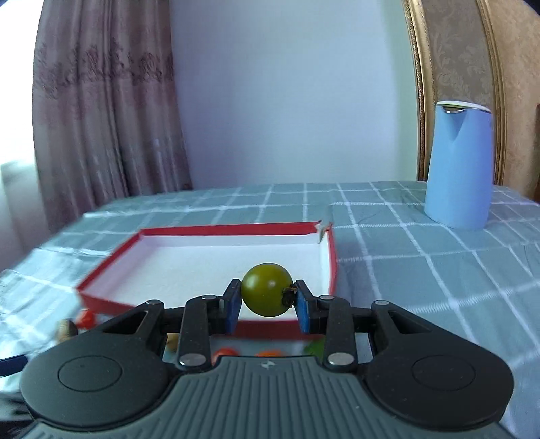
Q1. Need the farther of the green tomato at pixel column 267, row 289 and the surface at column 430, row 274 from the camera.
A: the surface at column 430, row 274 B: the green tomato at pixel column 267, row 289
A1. A: the surface at column 430, row 274

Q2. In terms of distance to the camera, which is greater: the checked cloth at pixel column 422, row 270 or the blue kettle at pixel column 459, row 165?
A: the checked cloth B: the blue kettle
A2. B: the blue kettle

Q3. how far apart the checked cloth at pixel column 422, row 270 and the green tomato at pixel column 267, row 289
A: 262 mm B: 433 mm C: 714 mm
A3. A: 262 mm

